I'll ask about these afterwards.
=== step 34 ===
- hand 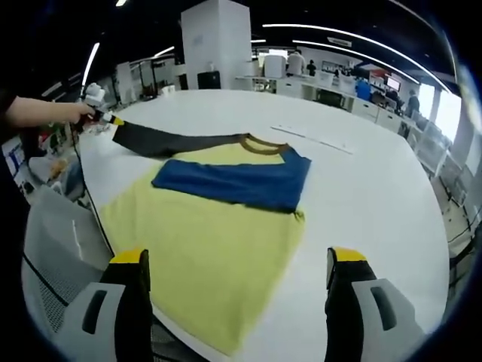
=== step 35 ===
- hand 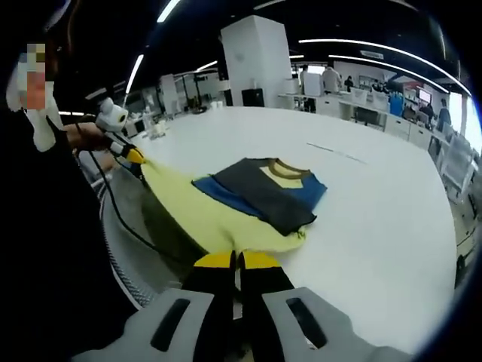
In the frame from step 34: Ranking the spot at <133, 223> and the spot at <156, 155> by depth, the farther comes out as the spot at <156, 155>.
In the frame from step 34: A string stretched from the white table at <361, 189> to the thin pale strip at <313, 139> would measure 23.6 cm.
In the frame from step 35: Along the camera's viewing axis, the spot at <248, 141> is 72.1 cm out.
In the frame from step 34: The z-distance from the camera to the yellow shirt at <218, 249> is 21.5 cm.
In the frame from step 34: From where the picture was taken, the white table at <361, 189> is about 28.6 cm away.
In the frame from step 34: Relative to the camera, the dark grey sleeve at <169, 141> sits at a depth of 44.8 cm.
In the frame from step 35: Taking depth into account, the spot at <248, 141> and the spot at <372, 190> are 55.4 cm apart.
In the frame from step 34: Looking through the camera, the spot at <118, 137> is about 42.3 cm away.
